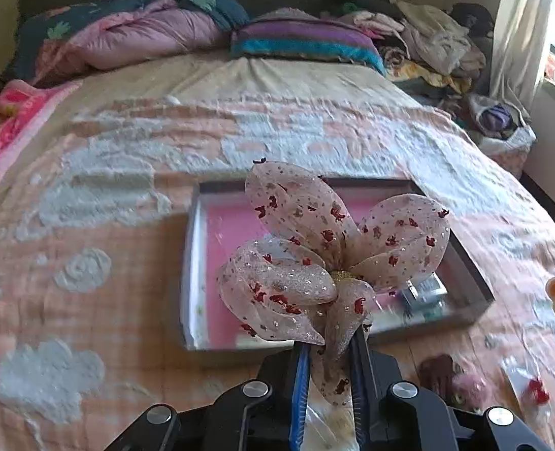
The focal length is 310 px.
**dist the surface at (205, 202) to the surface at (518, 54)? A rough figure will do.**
around 195 centimetres

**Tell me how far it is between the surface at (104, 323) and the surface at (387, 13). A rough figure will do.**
around 191 centimetres

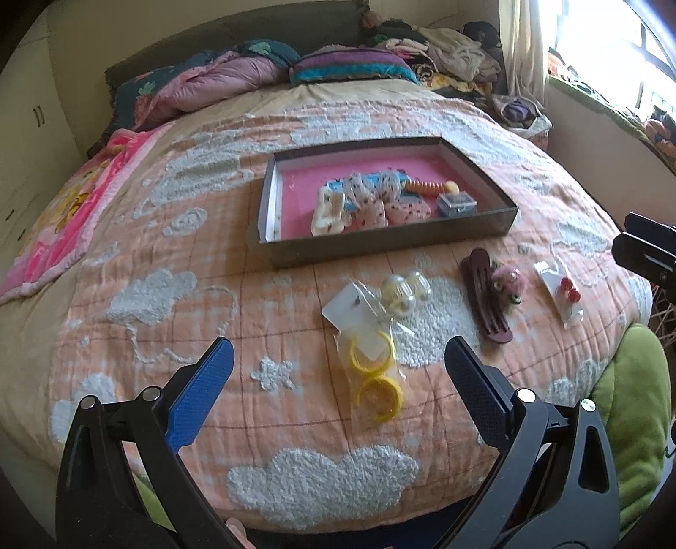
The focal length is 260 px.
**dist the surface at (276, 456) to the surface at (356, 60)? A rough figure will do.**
around 137 centimetres

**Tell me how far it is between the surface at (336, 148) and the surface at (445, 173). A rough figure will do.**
around 18 centimetres

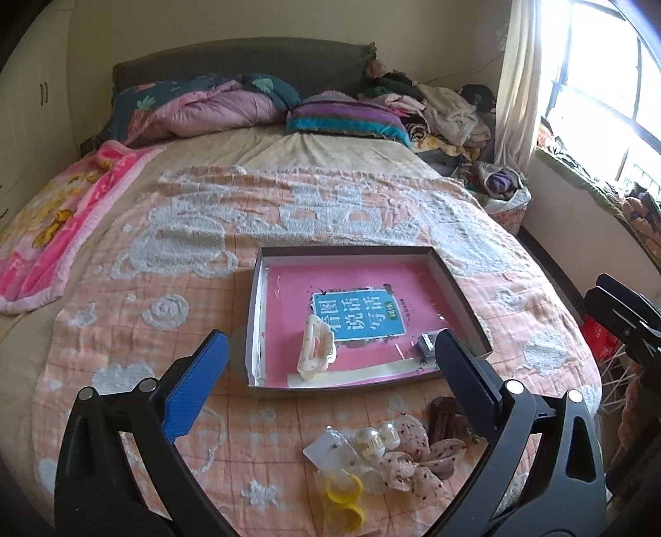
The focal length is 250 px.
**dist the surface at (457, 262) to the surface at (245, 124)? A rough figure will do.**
around 115 centimetres

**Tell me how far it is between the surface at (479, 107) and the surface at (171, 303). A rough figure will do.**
around 226 centimetres

